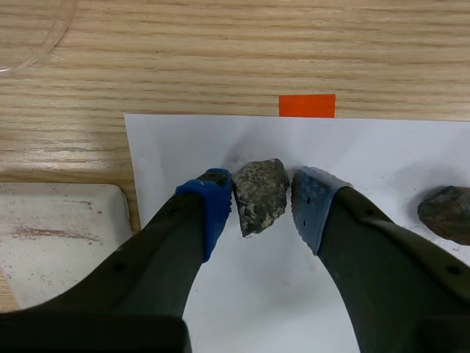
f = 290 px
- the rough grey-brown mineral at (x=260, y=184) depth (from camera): 0.123 m
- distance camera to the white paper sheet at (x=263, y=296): 0.150 m
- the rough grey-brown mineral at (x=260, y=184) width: 0.023 m
